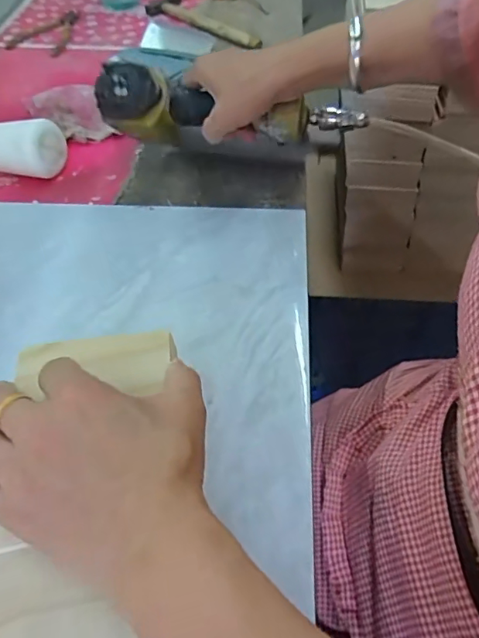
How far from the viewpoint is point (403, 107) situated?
0.563 metres

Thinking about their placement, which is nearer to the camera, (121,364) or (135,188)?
(121,364)

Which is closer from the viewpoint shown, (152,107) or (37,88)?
(152,107)

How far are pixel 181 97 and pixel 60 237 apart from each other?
0.181 meters

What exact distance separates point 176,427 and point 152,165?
1.359 ft

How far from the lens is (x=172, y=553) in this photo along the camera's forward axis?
0.743 ft

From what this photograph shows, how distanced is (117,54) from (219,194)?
35.9cm

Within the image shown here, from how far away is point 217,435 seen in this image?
384 millimetres

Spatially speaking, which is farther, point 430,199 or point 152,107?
point 430,199

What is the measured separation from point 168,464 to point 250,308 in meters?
0.211

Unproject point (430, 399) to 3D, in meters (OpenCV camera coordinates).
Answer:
(0.155, 0.063, 0.402)

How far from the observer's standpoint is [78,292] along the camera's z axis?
0.464 meters

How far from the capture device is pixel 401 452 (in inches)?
15.17

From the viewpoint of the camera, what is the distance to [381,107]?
1.851 feet

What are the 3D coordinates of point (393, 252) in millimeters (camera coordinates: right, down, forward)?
(246, -108, 771)

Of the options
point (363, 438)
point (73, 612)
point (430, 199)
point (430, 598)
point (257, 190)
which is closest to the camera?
point (73, 612)

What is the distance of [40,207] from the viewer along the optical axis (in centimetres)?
53.2

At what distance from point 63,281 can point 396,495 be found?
0.332 m

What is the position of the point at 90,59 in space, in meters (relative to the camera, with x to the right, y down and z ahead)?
(-0.230, -0.405, 0.751)

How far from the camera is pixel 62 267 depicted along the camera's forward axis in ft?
1.579

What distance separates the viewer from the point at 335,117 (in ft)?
1.492

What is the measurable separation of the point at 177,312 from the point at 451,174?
43.7 centimetres

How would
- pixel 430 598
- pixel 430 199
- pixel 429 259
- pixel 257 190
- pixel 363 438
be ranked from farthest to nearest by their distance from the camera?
1. pixel 429 259
2. pixel 430 199
3. pixel 257 190
4. pixel 363 438
5. pixel 430 598
